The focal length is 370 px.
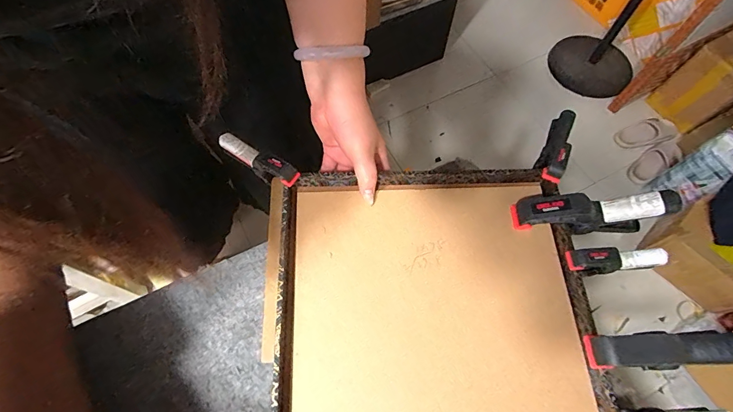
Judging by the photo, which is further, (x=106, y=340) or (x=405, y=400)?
(x=106, y=340)

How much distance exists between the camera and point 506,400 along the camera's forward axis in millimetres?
366

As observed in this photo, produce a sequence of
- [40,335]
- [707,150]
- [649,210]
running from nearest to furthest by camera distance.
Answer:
[40,335] → [649,210] → [707,150]

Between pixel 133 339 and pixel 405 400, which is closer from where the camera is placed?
pixel 405 400

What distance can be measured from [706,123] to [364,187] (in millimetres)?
1473

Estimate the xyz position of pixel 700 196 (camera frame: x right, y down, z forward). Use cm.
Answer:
(103.4, -2.9, 117.2)

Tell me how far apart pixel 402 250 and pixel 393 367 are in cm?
12.2

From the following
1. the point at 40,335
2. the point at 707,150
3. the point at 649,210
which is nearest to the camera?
the point at 40,335

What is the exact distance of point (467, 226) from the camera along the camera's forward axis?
43.7 cm

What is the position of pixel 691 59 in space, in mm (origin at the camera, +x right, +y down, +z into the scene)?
(1167, -524, 1358)

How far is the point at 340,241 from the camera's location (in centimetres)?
42.2

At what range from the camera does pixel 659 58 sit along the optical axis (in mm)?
1452

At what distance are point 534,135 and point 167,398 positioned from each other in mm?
1420

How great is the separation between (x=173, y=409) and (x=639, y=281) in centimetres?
142.8

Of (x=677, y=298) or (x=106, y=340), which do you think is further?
(x=677, y=298)

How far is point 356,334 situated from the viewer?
386 millimetres

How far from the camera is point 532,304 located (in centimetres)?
40.4

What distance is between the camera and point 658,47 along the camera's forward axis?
1.45 metres

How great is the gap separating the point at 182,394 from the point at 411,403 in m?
0.25

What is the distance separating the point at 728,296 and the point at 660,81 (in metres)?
0.87

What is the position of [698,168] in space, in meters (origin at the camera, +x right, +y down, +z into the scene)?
(1.001, -0.114, 1.143)

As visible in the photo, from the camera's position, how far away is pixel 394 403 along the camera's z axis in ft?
1.19

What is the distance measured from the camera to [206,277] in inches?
18.05
